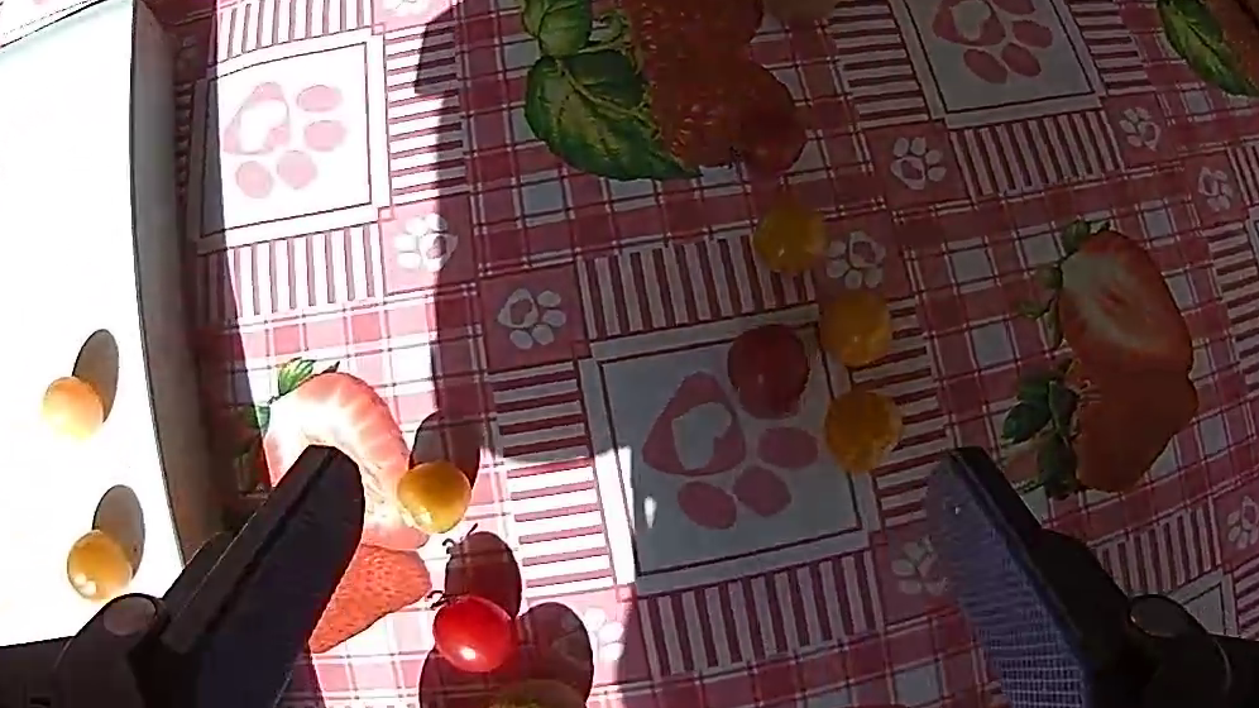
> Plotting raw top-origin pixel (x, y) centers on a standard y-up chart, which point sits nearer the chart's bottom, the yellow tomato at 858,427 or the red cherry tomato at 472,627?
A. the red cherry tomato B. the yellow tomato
B. the yellow tomato
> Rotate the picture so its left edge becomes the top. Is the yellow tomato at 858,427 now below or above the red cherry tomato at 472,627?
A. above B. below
B. below
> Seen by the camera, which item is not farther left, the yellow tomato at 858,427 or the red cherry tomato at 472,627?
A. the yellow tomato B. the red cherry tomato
A. the yellow tomato
